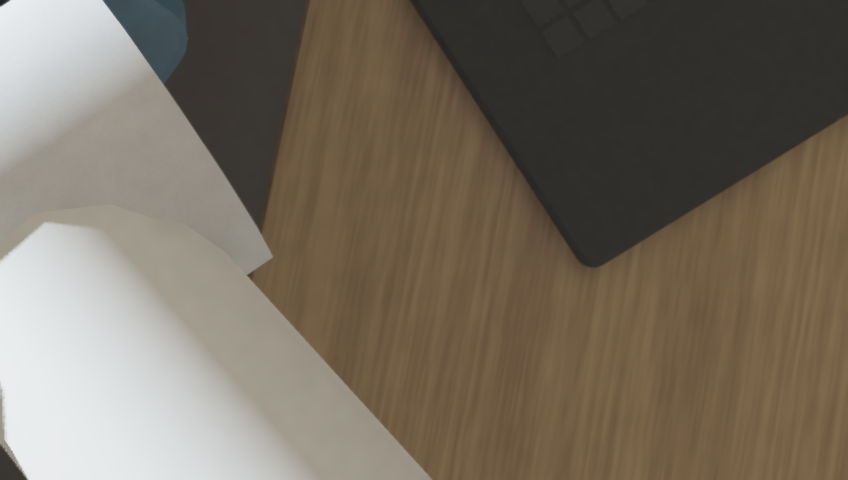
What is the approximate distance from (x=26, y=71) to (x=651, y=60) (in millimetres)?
614

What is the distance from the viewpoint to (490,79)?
3.200 feet

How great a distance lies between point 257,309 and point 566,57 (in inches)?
23.95

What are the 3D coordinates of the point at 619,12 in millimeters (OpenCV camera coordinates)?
(99, -115, 982)

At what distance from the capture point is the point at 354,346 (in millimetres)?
960

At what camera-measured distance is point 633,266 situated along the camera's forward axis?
38.15 inches

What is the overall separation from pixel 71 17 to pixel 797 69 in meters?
0.631

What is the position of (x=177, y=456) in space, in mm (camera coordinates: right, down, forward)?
(-46, 40, 360)

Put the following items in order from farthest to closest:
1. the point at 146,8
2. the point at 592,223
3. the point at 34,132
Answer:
the point at 592,223 > the point at 146,8 > the point at 34,132

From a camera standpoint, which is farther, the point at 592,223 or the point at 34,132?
the point at 592,223

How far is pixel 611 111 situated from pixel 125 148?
0.600 m

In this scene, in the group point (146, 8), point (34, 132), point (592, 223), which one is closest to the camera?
point (34, 132)

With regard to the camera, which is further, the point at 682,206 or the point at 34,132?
the point at 682,206

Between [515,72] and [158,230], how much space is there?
0.595m

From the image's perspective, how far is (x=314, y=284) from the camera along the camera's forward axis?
3.171 feet

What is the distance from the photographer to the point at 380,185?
977mm

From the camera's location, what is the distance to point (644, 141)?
38.16 inches

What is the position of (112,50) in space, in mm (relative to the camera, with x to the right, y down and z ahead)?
(-64, -39, 397)

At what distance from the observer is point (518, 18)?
3.221 feet

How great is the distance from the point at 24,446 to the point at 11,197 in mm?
50

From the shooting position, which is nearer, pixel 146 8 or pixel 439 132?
pixel 146 8

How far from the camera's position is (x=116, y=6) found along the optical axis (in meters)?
0.533

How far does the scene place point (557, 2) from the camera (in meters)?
0.982
